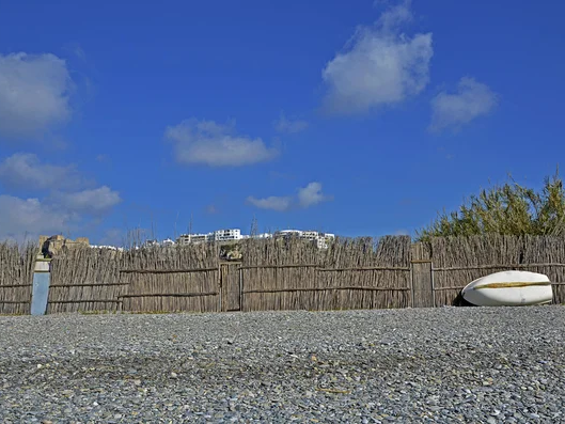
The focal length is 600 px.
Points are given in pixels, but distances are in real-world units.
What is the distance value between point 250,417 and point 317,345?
9.02 feet

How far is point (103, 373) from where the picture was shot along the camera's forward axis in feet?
17.1

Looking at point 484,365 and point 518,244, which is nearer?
point 484,365

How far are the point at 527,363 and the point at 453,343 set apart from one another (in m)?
1.07

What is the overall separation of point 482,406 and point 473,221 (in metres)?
12.4

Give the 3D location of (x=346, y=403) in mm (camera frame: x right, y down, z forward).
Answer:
(437, 1304, 4116)

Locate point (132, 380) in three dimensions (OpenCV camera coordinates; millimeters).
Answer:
(-1214, 1371, 4891)

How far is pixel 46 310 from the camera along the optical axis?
12244 millimetres

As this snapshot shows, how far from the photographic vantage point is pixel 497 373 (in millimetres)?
5066

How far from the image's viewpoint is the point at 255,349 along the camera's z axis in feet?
20.5

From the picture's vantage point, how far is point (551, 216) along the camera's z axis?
46.4 feet

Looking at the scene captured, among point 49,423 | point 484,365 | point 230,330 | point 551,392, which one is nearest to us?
point 49,423

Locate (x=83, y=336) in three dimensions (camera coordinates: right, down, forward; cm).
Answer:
(-254, 160, 770)

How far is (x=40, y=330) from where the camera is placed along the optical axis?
8697 millimetres

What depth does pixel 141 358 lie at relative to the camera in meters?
5.83

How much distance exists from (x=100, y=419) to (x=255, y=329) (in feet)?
14.6

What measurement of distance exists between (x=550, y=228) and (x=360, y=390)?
1074 centimetres

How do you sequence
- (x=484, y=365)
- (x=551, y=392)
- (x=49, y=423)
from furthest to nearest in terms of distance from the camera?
(x=484, y=365) > (x=551, y=392) > (x=49, y=423)

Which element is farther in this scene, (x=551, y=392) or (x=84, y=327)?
(x=84, y=327)

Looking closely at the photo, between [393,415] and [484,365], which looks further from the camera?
[484,365]

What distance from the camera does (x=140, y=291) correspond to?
12.1 m

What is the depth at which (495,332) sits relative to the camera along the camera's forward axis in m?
7.44

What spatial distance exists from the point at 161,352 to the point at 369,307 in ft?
21.0
